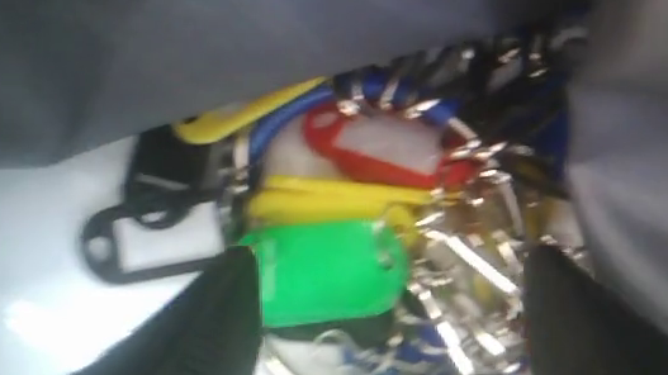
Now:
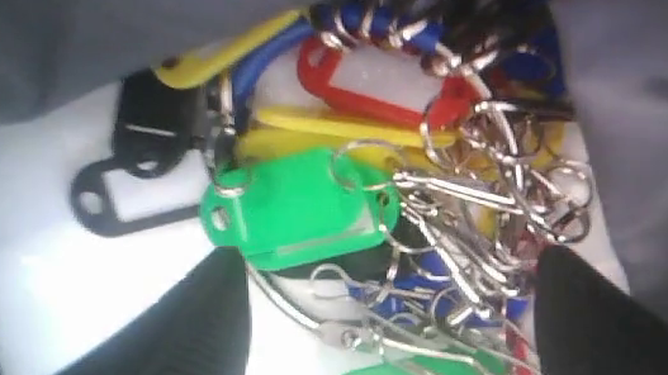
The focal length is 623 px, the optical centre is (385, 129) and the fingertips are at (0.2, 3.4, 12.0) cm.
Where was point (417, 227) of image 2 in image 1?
[418, 299]
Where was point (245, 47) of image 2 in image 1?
[266, 108]
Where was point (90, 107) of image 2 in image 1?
[102, 158]
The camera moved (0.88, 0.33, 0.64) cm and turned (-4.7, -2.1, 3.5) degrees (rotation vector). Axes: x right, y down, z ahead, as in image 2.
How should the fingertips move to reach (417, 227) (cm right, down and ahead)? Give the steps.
In image 1: (418, 299)
Lens distortion: small
Corrected for the turn = (418, 299) rotated by (4.7, 2.1, -3.5) degrees = (449, 243)
Shift in x = 449 - 417 = 32 px
Pixels from centre = 449 - 385 = 64 px
Depth = (focal length * move right - pixels from centre * move ahead) / shift = (623 * 0.88 - 64 * 0.64) / 32 = (548.24 - 40.96) / 32 = 507.28 / 32 = 15.9 cm
Right of the camera = (x - centre x) * depth / focal length = (417 - 385) * 15.9 / 623 = 0.8 cm
Down from the camera = (y - centre y) * depth / focal length = (227 - 129) * 15.9 / 623 = 2.5 cm
From the fingertips = (right, down, depth) - fingertips = (0.8, 2.5, 15.9) - (0.2, 3.4, 12.0) = (0.6, -0.9, 3.9) cm
If I closed now, would that point be between the fingertips? no
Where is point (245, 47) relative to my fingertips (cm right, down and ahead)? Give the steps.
In image 1: (266, 108)
Lens distortion: small
Corrected for the turn = (266, 108) rotated by (4.7, 2.1, -3.5) degrees = (286, 64)
Shift in x = 286 - 245 = 41 px
Pixels from centre = 286 - 385 = -99 px
Depth = (focal length * move right - pixels from centre * move ahead) / shift = (623 * 0.88 - (-99) * 0.64) / 41 = (548.24 - (-63.36)) / 41 = 611.6 / 41 = 14.9 cm
Right of the camera = (x - centre x) * depth / focal length = (245 - 385) * 14.9 / 623 = -3.3 cm
Down from the camera = (y - centre y) * depth / focal length = (47 - 129) * 14.9 / 623 = -2.0 cm
From the fingertips = (right, down, depth) - fingertips = (-3.3, -2.0, 14.9) - (0.2, 3.4, 12.0) = (-3.5, -5.4, 2.9) cm
If I closed now, would that point be between the fingertips? no
